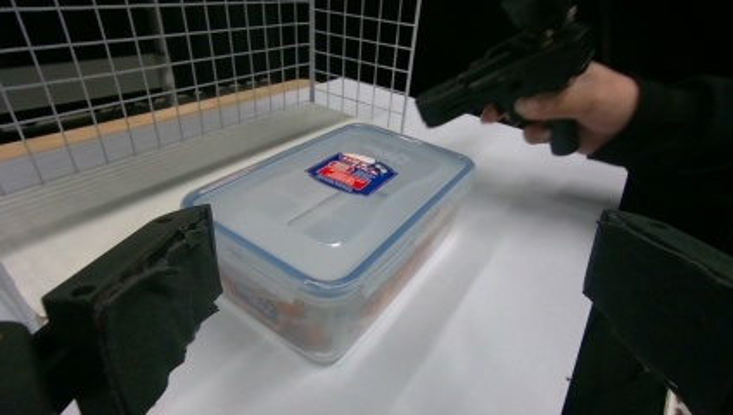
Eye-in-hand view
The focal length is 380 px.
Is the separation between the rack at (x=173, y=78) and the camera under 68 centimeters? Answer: yes
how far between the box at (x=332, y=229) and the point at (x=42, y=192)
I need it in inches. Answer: 10.4 inches
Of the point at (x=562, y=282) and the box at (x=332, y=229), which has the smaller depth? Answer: the box at (x=332, y=229)
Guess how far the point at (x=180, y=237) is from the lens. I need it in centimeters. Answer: 7.4 centimeters
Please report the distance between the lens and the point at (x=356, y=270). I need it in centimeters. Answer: 18.5 centimeters
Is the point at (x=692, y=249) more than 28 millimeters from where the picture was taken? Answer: yes
